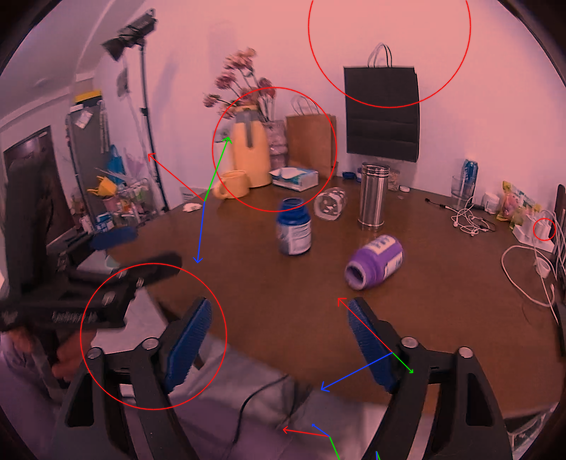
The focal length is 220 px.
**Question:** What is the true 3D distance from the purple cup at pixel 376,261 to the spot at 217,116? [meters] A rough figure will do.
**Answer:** 1.09 metres

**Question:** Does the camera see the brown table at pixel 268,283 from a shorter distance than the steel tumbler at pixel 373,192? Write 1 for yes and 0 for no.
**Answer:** 1

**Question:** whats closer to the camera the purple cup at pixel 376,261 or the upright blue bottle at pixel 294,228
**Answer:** the purple cup

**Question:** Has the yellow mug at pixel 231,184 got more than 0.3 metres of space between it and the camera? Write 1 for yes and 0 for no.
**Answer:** 1

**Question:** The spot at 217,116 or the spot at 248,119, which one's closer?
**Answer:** the spot at 248,119

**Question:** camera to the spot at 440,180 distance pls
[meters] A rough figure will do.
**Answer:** 0.64 metres

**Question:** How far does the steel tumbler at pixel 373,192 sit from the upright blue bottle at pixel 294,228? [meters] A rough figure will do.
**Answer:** 0.19 metres

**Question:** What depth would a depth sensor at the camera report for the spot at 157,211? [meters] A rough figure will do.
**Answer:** 1.88 metres

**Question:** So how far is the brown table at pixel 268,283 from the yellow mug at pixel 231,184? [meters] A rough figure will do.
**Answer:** 0.43 metres

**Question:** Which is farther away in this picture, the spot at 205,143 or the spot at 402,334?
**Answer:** the spot at 205,143

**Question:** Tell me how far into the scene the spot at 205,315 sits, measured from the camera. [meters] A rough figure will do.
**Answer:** 0.10 metres

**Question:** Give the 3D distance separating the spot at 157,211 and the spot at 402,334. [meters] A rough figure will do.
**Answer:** 2.17 metres

